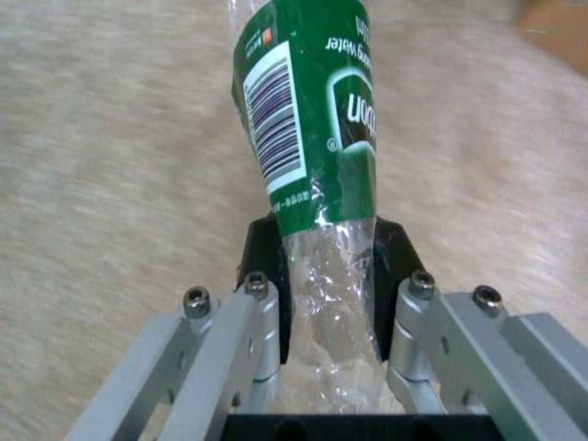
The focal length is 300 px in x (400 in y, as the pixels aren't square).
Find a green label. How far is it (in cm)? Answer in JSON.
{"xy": [303, 97], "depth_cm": 9.8}
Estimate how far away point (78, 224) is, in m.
0.160
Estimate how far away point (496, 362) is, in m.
0.061
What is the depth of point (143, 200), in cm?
17.3
